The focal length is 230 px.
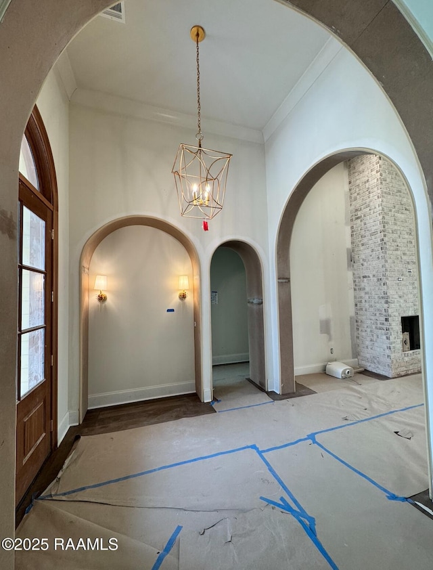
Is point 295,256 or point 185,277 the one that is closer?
point 185,277

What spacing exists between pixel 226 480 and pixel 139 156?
160 inches

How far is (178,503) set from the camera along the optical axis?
1.80 meters

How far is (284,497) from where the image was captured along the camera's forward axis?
1824mm

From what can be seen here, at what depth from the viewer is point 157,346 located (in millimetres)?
3797

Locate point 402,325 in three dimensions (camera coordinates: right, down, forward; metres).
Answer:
(3.50, 0.76, 4.39)

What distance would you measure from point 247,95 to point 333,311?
4.11 meters

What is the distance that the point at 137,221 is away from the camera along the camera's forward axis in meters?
3.55

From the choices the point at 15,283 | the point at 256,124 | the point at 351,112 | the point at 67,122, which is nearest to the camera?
the point at 15,283

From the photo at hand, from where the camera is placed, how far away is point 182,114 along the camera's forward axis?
3617 mm

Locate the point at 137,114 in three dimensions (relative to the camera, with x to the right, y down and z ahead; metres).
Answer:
(-1.18, -2.53, 3.45)

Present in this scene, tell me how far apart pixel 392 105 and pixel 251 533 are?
3.13 meters

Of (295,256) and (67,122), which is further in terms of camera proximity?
(295,256)

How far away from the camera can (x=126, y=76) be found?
118 inches

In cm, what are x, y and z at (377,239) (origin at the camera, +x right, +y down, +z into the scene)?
(305, -87, 443)

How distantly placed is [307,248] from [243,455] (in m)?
3.77

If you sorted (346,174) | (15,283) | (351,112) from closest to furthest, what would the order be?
(15,283) → (351,112) → (346,174)

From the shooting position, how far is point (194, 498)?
184cm

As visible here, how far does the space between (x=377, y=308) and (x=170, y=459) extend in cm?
434

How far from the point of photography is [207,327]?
3.58 meters

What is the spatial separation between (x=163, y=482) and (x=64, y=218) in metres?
3.09

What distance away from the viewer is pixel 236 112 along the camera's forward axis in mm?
3654

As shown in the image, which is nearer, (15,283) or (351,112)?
(15,283)
